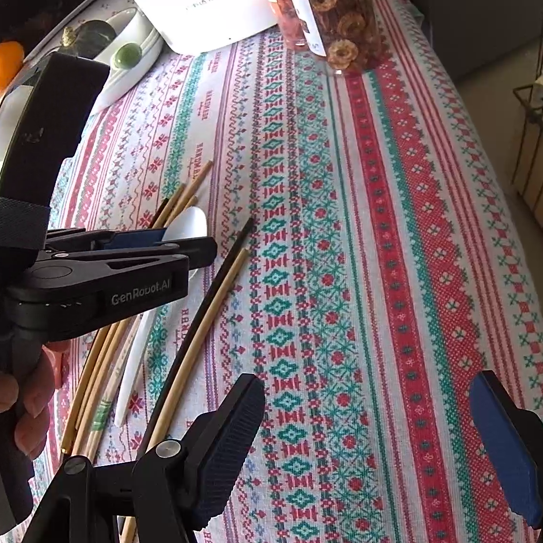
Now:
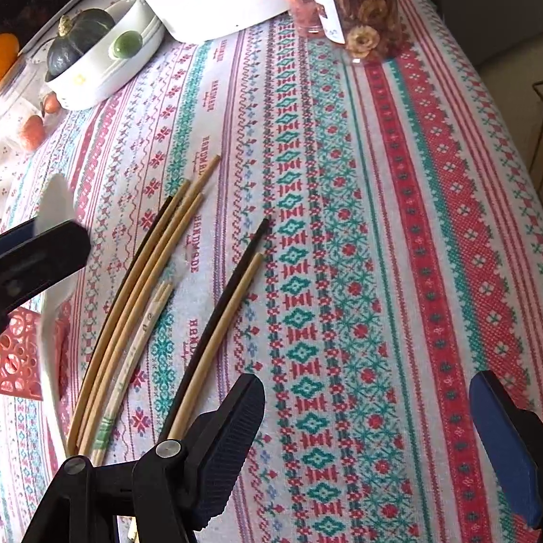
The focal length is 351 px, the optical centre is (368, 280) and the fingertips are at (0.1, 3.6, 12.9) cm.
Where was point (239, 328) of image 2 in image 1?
[225, 316]
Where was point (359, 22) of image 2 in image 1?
[339, 36]
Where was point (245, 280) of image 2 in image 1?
[231, 272]
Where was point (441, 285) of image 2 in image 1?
[405, 276]
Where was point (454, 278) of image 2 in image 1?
[417, 269]
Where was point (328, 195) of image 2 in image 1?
[307, 196]
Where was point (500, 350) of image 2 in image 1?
[457, 335]
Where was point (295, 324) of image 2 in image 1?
[274, 312]
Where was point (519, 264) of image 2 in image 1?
[479, 257]
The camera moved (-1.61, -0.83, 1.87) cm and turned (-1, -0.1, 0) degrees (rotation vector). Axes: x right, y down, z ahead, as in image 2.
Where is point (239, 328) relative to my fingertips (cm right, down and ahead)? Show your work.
Match in image 1: (225, 316)
Lens distortion: small
With the camera's turn undone = (225, 316) rotated by (1, 0.1, 0) degrees = (226, 310)
Disparity in y = 310 - 328 = -18 px
Pixels from centre = 310 - 280 = 30 px
Depth = (focal length × move down - pixels from centre × move ahead) / disparity = (351 × (-0.83) - 30 × 1.87) / (-18) = (-291.33 - 56.1) / (-18) = -347.43 / (-18) = 19.3 cm
Right of the camera ≈ -7.5 cm
Down from the camera ≈ 2.8 cm
Offset = (right, down, depth) - fingertips = (-7.5, 2.8, 19.3) - (0.1, 3.6, 12.9) = (-7.6, -0.8, 6.4) cm
Would the fingertips close on that exact spot? no
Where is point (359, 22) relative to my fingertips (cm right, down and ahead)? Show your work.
Match in image 1: (339, 36)
Lens distortion: too large to triangulate
Depth ≈ 19.6 cm
Right of the camera ≈ -0.6 cm
Down from the camera ≈ -18.0 cm
Offset = (right, down, depth) - fingertips = (-0.6, -18.0, 19.6) - (0.1, 3.6, 12.9) = (-0.7, -21.6, 6.7) cm
Would the fingertips close on that exact spot? no
